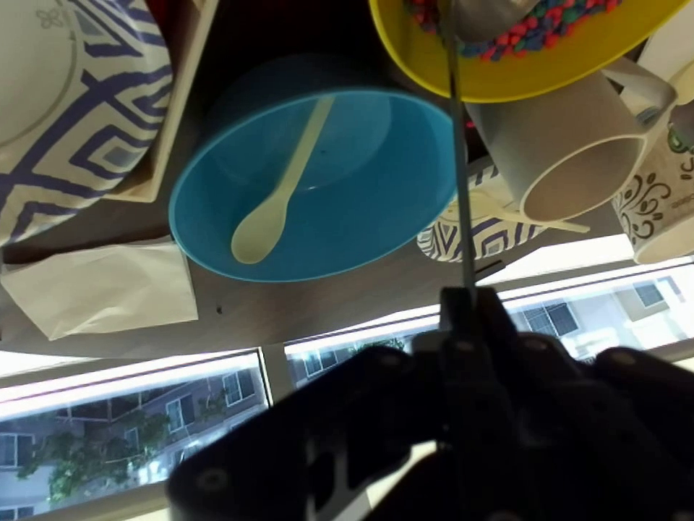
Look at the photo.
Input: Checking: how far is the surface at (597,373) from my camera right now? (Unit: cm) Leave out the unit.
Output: 11.8
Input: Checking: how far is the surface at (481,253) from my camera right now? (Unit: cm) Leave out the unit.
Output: 50.8
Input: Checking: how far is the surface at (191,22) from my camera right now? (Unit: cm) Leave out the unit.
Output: 20.2
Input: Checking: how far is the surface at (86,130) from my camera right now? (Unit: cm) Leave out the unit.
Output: 24.4
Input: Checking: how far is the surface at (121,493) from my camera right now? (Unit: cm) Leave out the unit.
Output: 81.9
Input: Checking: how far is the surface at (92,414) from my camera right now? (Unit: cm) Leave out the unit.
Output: 103.0
